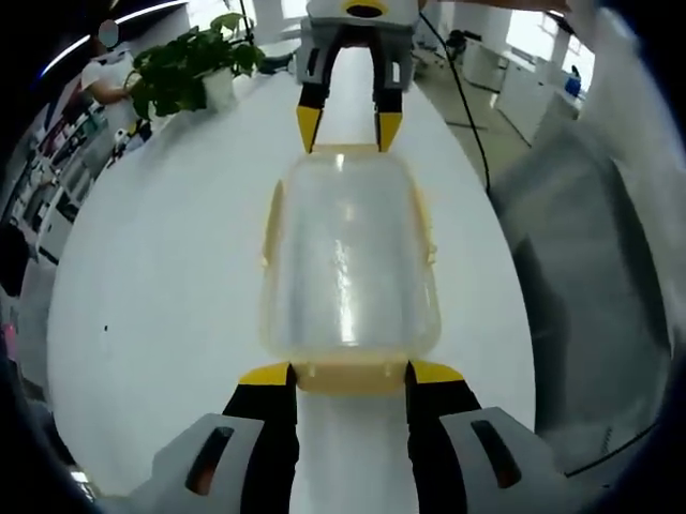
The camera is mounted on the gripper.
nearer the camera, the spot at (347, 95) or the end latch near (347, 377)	The end latch near (347, 377).
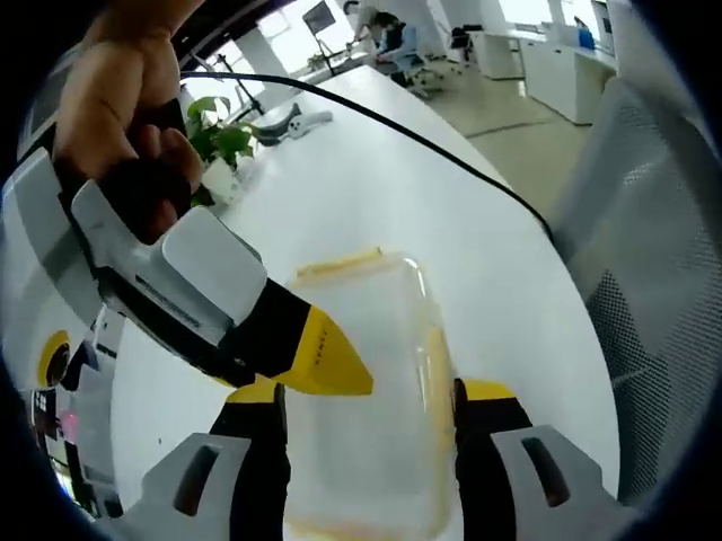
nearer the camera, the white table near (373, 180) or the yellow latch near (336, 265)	The yellow latch.
